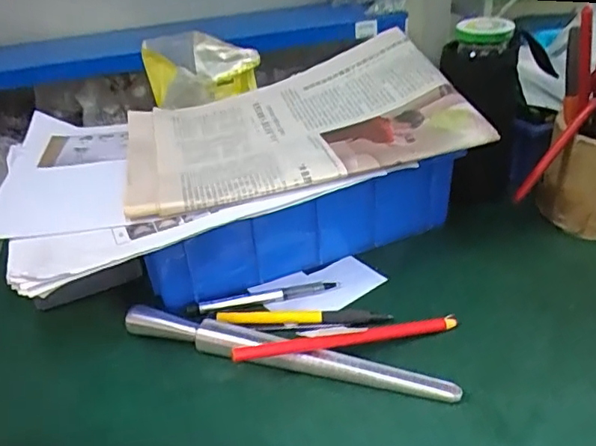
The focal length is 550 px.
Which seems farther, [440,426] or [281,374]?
[281,374]

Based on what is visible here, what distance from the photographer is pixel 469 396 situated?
1.155 feet

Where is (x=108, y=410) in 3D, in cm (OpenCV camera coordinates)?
(-13.0, 12.9, 37.8)

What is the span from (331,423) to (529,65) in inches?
13.83

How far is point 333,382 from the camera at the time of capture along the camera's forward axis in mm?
371

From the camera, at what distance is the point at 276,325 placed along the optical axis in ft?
1.370

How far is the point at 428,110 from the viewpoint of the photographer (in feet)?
1.454

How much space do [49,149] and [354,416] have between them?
417 millimetres

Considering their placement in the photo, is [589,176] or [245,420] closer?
[245,420]

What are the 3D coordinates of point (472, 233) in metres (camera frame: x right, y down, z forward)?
(0.158, 0.009, 0.496)

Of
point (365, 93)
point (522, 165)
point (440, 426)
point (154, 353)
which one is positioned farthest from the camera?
point (522, 165)

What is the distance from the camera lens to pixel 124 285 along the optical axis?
476 mm

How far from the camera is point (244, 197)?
0.391m

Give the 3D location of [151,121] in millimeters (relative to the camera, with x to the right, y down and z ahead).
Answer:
(-150, -104, 563)

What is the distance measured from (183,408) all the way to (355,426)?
11.5 centimetres

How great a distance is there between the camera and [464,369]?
388 mm

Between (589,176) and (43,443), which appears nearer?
(43,443)

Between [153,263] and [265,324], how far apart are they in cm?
11.8

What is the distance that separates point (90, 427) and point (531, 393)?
0.950ft

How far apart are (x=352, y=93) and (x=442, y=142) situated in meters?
0.107

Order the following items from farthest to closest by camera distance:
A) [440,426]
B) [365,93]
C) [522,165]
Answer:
[522,165] > [365,93] > [440,426]

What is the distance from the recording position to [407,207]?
19.08 inches

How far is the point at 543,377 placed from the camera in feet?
1.186
